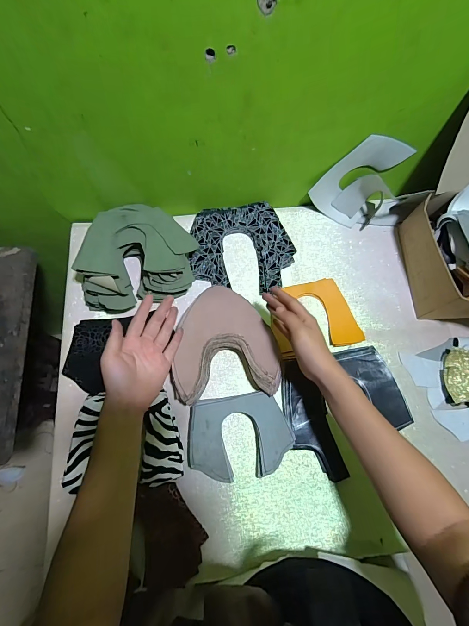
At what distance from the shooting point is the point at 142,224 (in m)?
0.535

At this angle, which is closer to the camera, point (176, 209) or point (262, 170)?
point (262, 170)

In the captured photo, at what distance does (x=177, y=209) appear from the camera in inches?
23.51

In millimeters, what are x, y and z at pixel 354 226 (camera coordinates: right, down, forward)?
(242, -174, 605)

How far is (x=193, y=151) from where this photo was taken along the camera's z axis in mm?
473

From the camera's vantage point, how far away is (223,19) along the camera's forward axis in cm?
31.5

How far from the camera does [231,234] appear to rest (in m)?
0.597

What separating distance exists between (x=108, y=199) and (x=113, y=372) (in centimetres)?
35.1

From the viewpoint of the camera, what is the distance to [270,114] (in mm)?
422

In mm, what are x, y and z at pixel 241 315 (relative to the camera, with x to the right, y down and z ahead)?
(12, 3, 512)

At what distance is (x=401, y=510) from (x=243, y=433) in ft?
0.782

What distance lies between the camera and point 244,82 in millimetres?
379

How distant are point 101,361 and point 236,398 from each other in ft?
0.711

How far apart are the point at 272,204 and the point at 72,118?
35.9cm

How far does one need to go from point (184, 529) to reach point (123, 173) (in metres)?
0.552

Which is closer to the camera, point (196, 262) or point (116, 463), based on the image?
point (116, 463)

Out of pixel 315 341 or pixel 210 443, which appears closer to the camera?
pixel 315 341

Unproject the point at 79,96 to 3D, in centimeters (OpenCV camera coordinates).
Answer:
(-19.5, -27.3, 38.3)

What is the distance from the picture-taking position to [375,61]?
37.3cm

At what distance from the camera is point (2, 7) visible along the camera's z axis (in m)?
0.293

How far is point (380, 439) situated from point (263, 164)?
443mm

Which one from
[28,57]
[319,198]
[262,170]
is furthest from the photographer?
[319,198]

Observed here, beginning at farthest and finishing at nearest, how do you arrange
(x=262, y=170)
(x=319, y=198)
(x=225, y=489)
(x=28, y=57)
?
(x=319, y=198) > (x=262, y=170) > (x=225, y=489) > (x=28, y=57)
